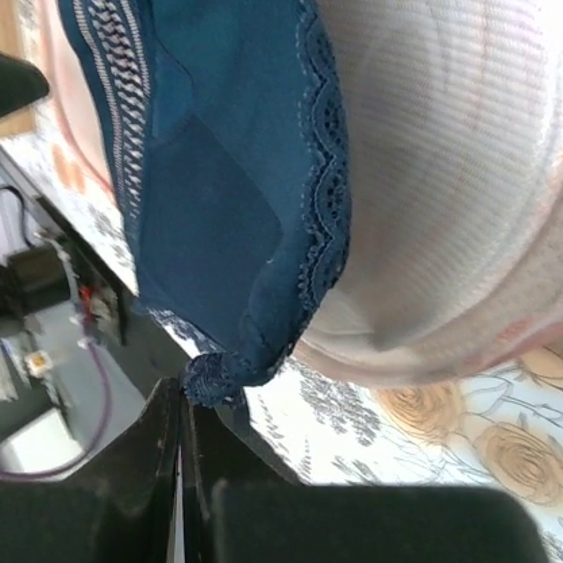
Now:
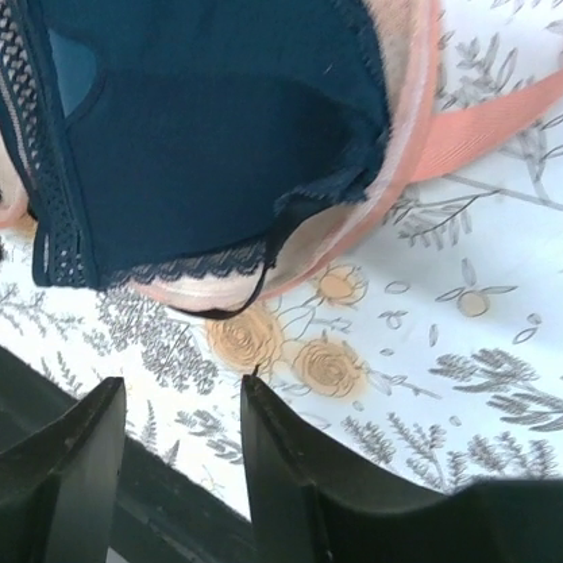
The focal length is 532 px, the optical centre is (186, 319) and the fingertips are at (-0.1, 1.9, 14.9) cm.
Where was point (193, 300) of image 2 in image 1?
[338, 351]
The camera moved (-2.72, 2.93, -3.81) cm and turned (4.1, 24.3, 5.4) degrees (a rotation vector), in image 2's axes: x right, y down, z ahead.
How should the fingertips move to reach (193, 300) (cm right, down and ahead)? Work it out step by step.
Match in image 1: (338, 351)
Lens distortion: small
With the camera's turn undone = (338, 351) rotated by (-4.1, -24.3, -5.4) degrees = (112, 385)
Parallax in y = 385 - 300 = 85 px
Pixels from centre = 385 - 319 = 66 px
Depth = (focal length * move down - pixels from centre * move ahead) / parallax = (532 * 2.93 - 66 * (-3.81)) / 85 = (1558.76 - (-251.46)) / 85 = 1810.22 / 85 = 21.3 cm
Right of the camera = (x - centre x) * depth / focal length = (193 - 186) * 21.3 / 532 = 0.3 cm
Down from the camera = (y - centre y) * depth / focal length = (300 - 319) * 21.3 / 532 = -0.8 cm
Offset = (right, down, depth) - fingertips = (0.3, -0.8, 21.3) - (-0.1, 1.9, 14.9) = (0.4, -2.7, 6.4) cm
Between the fingers? no
